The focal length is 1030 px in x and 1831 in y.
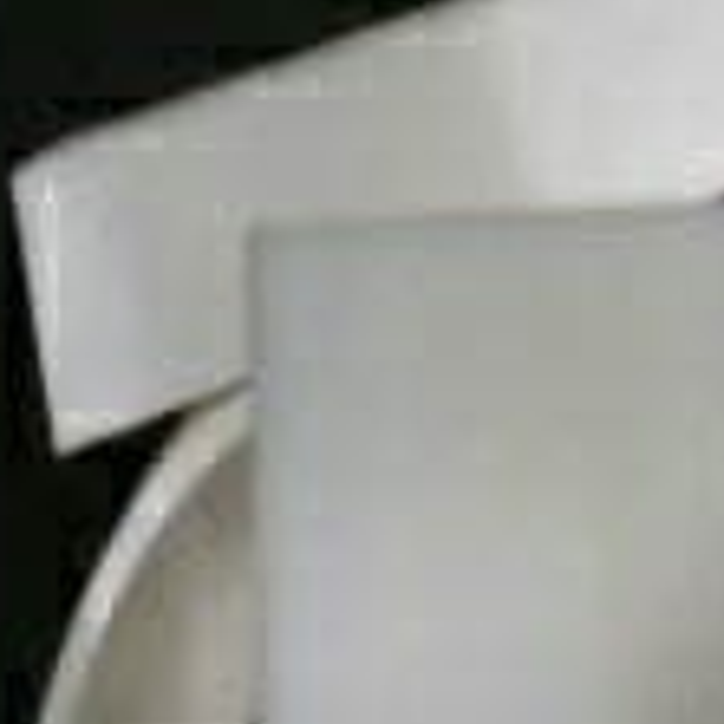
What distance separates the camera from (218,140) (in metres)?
0.128

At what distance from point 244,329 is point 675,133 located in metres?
0.057

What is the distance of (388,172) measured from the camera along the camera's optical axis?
0.129 meters

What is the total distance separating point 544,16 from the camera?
0.127 m

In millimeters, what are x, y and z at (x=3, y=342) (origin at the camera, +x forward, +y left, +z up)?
(161, 54, 2)

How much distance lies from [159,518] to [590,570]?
7.1cm

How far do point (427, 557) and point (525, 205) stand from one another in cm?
5.9

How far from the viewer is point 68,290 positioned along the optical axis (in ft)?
0.427

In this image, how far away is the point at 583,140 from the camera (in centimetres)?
12.9

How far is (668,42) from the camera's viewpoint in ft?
0.421

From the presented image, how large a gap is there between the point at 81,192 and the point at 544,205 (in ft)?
0.189

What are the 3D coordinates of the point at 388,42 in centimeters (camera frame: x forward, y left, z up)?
(12.7, -0.3, 2.2)

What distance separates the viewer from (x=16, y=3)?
0.508 ft

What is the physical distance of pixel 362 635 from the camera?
0.253ft

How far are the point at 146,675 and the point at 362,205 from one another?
0.058m

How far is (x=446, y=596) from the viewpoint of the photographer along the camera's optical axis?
0.251 feet

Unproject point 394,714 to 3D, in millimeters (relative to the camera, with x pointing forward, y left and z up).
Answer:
(77, -2, -15)

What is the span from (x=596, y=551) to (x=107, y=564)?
0.074 meters
